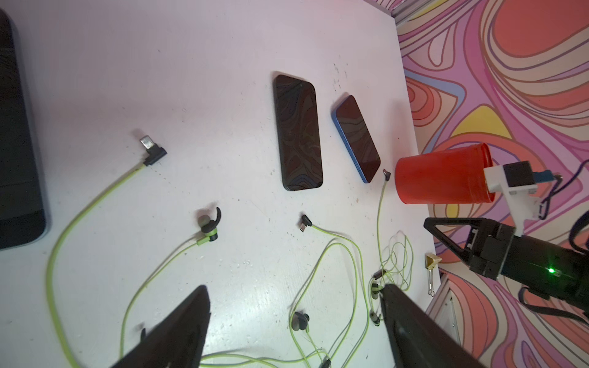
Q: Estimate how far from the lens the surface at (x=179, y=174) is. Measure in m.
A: 0.197 m
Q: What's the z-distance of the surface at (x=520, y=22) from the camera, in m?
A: 0.426 m
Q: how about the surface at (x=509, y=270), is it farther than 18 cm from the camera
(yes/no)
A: Yes
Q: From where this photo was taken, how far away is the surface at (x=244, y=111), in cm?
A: 24.7 cm
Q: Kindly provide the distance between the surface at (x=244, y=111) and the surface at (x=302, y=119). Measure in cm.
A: 8.6 cm
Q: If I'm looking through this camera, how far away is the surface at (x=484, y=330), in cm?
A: 58.0 cm
